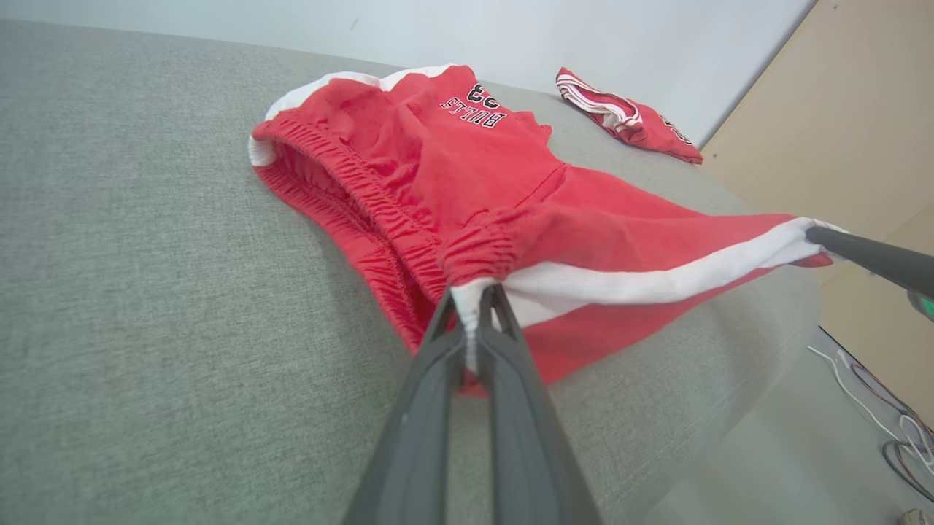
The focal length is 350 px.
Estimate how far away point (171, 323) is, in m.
0.133
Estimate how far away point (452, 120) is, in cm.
30.1
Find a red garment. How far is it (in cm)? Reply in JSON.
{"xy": [633, 122], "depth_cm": 44.7}
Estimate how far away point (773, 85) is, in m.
1.070
